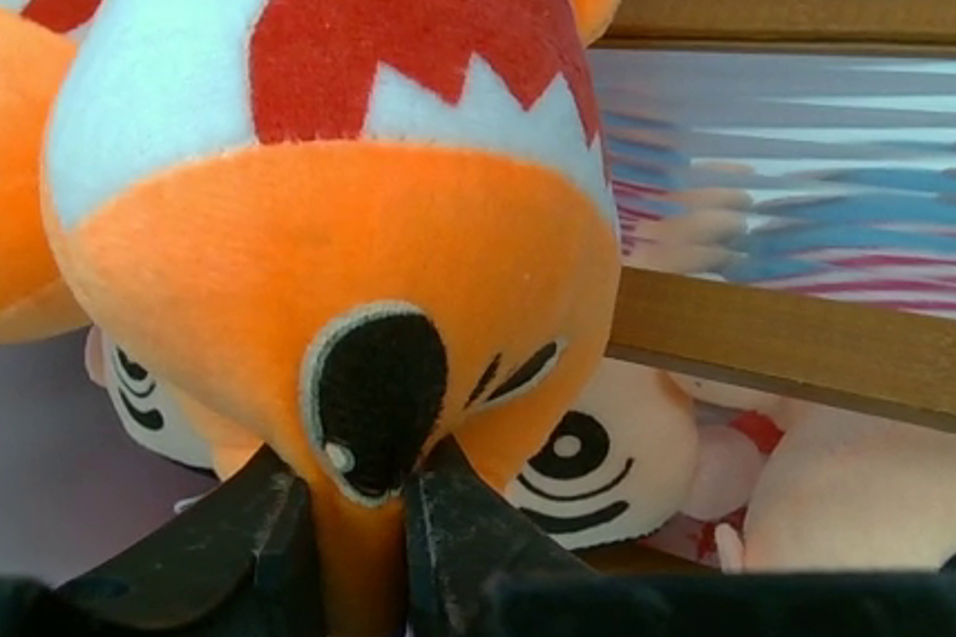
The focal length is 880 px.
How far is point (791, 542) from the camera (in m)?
0.207
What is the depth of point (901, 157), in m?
0.190
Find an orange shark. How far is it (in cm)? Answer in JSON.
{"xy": [331, 206], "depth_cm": 9.5}
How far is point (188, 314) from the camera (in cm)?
9.9
